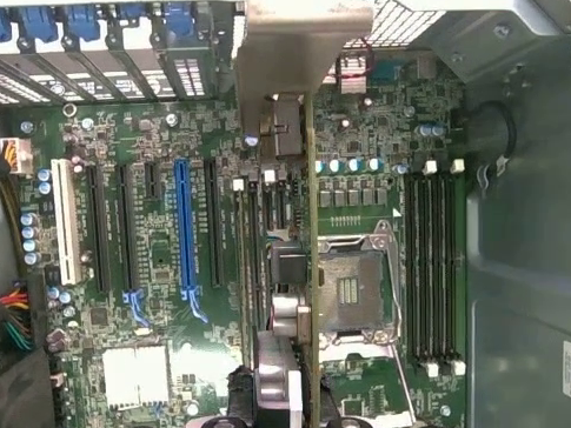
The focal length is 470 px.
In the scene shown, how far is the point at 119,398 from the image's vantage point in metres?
0.321

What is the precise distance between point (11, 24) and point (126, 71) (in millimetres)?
61

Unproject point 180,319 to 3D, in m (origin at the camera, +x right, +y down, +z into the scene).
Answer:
(-0.076, 0.077, 0.329)

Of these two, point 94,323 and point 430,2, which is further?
point 94,323

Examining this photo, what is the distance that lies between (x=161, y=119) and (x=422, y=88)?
0.617ft

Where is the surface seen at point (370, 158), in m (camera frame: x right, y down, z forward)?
(0.060, -0.039, 0.340)

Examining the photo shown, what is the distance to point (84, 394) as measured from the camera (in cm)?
32.2

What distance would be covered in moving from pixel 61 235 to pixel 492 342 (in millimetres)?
305

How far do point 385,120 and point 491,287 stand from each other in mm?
139

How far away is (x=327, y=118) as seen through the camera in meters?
0.340

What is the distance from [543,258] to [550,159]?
55 mm

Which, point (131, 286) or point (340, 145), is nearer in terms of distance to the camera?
point (131, 286)

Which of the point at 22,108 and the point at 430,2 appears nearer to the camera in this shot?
the point at 430,2

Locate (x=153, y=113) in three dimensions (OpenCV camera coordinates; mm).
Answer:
(-93, -70, 325)

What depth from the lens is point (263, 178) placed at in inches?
12.78

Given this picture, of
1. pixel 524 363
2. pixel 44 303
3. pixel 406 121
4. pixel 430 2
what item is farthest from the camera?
pixel 406 121

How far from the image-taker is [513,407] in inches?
11.73

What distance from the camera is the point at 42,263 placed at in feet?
1.038

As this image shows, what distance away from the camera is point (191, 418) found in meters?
0.331

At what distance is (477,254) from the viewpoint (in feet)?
1.127

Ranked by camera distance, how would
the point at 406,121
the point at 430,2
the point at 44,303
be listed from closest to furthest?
the point at 430,2
the point at 44,303
the point at 406,121

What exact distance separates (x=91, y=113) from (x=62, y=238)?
0.089 metres

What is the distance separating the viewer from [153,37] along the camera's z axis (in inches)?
8.60
